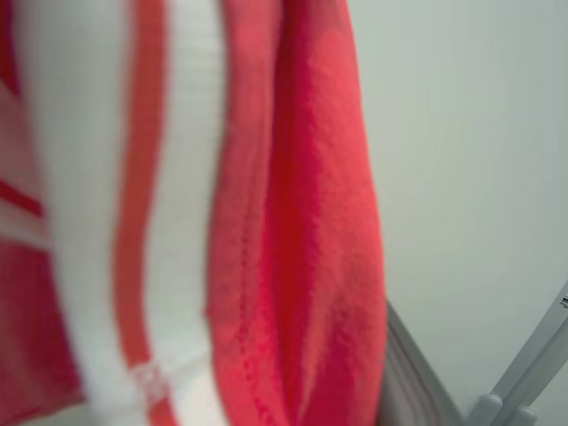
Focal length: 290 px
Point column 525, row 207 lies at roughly 19.3 inches from the camera.
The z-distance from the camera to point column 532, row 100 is 17.8 inches.
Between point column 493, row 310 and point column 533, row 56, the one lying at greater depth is point column 493, row 310.
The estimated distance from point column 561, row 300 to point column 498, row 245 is 5.9 inches.
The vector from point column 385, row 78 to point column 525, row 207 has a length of 12.9 inches.
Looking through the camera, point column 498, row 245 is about 20.3 inches away.
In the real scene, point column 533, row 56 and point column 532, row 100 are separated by 2.6 inches, point to point.
